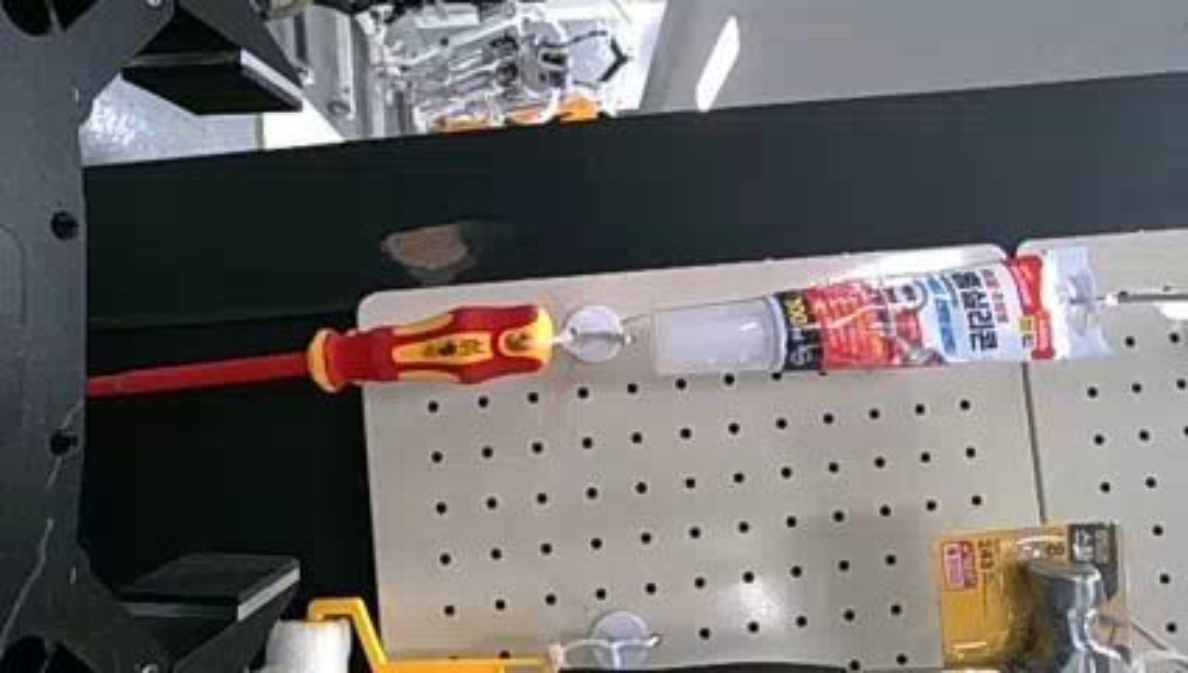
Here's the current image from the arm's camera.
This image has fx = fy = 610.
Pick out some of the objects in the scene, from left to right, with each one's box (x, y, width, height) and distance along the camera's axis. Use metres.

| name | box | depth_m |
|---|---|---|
| red and yellow screwdriver | [87, 306, 485, 92] | 0.250 |
| beige pegboard | [359, 247, 681, 420] | 0.355 |
| silicone sealant tube | [653, 247, 457, 129] | 0.270 |
| yellow packaging card | [933, 524, 193, 143] | 0.281 |
| beige pegboard | [1020, 230, 168, 421] | 0.370 |

